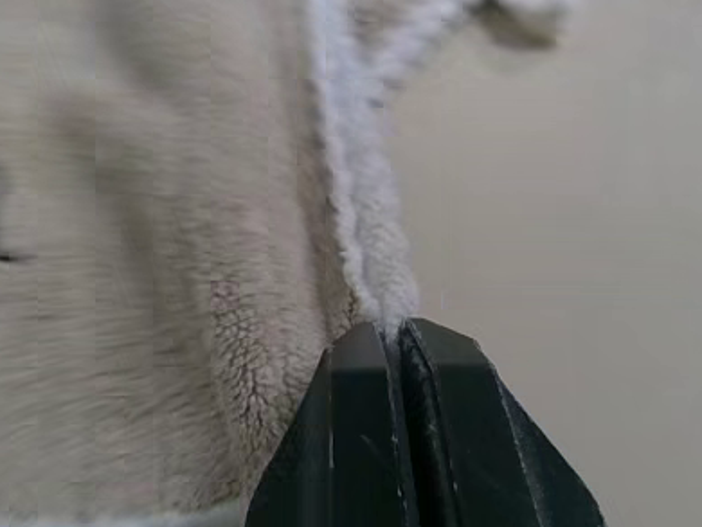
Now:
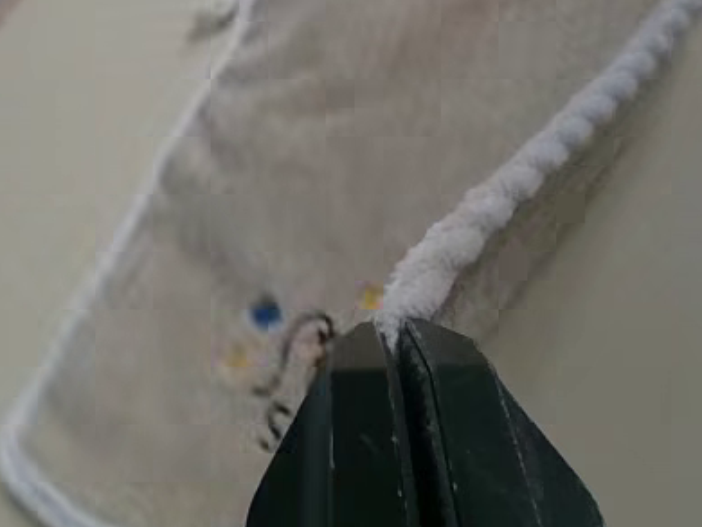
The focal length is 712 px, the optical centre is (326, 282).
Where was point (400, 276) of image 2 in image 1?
moved
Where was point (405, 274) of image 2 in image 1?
moved
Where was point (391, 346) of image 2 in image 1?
on the gripper
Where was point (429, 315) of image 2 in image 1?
moved
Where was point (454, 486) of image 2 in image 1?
on the gripper
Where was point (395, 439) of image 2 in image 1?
on the gripper
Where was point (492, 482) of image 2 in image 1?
on the gripper
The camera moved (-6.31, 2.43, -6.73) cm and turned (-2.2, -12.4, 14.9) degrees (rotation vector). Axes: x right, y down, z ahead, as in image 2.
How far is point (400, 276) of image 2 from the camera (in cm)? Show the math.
In image 1: it moved, so can't triangulate
Depth by eye ≈ 10.6 cm
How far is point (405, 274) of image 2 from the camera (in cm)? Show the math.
In image 1: it moved, so can't triangulate
Depth by eye ≈ 10.7 cm
